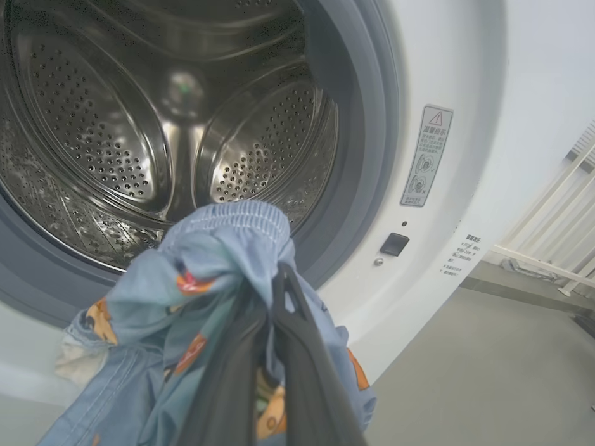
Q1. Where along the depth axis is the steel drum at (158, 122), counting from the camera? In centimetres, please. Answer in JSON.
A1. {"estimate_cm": 44.6}

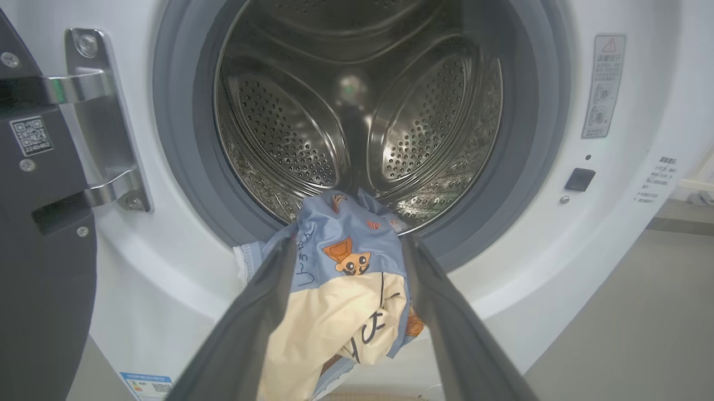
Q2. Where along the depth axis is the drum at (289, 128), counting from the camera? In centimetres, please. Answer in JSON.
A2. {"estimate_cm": 52.0}

